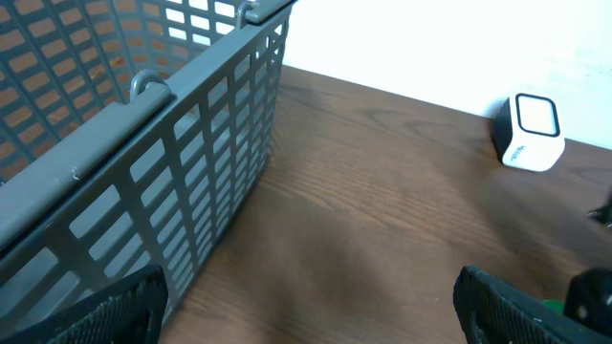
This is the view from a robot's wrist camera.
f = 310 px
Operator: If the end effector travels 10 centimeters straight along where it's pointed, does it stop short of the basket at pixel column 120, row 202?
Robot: No
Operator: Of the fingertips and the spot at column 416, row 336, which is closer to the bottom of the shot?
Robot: The spot at column 416, row 336
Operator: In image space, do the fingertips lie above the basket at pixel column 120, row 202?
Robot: No
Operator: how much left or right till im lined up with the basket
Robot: Left 9.1 centimeters
